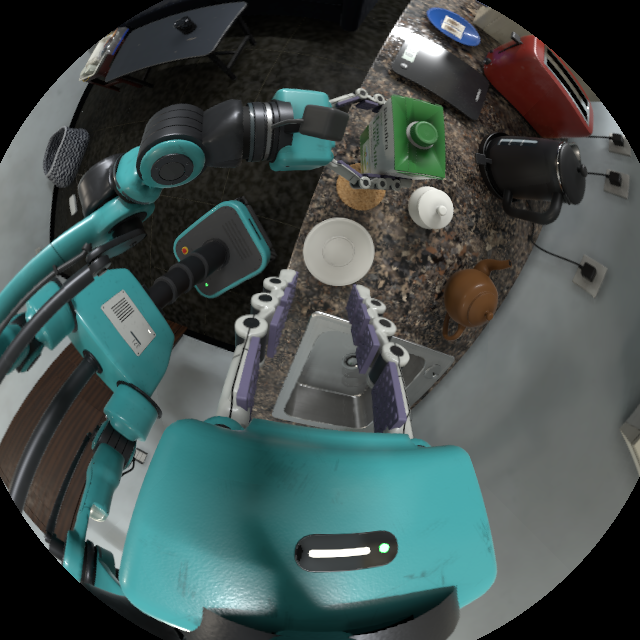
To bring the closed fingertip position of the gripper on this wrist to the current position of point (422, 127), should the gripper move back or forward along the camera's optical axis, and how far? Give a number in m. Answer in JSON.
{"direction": "back", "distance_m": 0.024}

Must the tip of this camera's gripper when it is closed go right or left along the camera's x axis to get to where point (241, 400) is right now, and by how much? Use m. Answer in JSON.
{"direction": "left", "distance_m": 0.027}

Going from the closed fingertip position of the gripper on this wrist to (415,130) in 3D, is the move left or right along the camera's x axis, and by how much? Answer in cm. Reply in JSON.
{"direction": "right", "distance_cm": 8.6}

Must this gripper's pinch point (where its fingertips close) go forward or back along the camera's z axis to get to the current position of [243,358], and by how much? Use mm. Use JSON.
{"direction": "back", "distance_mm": 74}

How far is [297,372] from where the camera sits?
25.60 inches

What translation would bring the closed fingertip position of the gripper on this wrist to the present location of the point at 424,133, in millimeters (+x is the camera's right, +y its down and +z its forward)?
(95, -161, -20)

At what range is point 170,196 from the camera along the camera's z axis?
3.565 feet

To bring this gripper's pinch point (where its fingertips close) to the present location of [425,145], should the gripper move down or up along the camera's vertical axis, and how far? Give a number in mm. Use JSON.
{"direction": "up", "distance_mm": 153}

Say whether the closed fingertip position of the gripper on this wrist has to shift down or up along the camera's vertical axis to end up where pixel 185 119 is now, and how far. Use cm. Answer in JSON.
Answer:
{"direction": "up", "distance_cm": 14.6}

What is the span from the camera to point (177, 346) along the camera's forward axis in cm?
153.4

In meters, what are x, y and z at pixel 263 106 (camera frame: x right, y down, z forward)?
(-0.047, -0.179, 0.111)

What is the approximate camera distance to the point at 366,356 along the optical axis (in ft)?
0.355

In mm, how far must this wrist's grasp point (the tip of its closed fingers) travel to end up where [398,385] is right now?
84

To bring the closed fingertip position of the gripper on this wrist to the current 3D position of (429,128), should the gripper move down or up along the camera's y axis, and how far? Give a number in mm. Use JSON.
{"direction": "up", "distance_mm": 167}

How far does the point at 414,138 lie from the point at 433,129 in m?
0.023

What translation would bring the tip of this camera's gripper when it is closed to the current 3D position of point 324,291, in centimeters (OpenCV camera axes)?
(0.9, -5.4, 35.1)

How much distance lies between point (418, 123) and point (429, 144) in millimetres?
23

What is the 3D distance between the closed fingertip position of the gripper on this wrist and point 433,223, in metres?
0.327

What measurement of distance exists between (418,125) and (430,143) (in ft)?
0.069

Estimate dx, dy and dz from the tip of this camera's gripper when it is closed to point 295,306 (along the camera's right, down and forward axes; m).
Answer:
(-0.062, -0.021, 0.375)
